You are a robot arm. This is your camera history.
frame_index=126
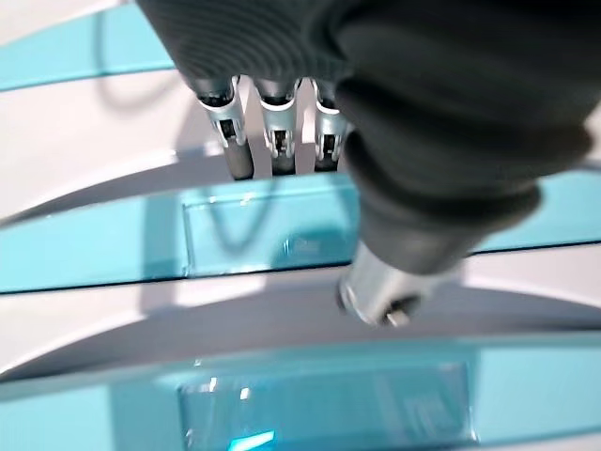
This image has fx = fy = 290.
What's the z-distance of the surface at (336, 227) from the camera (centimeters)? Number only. 10
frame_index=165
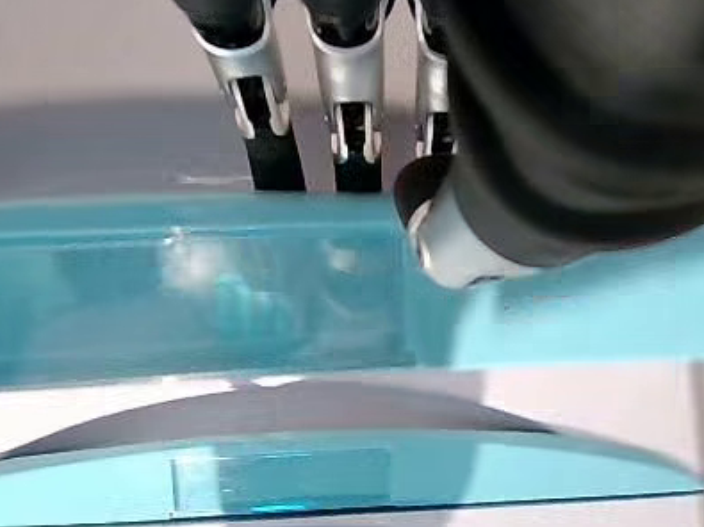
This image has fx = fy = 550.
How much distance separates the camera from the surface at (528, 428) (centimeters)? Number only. 22
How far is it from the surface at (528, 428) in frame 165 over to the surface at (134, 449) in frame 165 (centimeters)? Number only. 15
